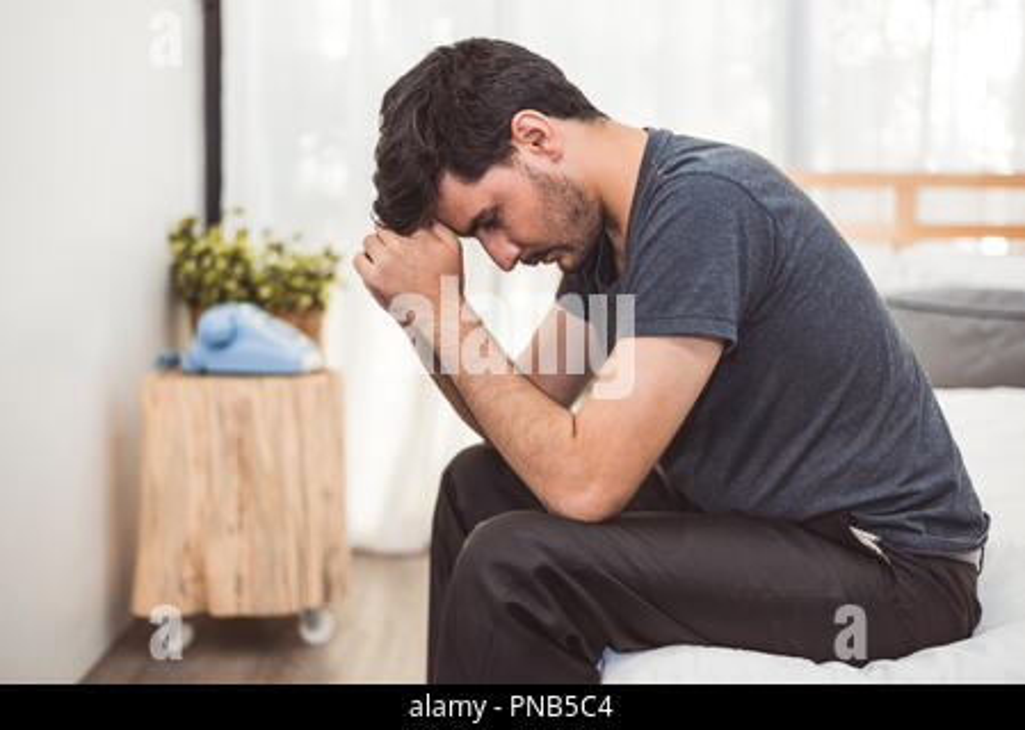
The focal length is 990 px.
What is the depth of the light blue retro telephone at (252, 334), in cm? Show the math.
Opposite edges: (180, 359), (323, 360)
True size across the view ≈ 26.2 cm
Apparent size = sqrt((323 - 180)^2 + (360 - 359)^2) = 143 px
Depth = focal length * true size / apparent size = 990 * 26.2 / 143 = 181.4 cm
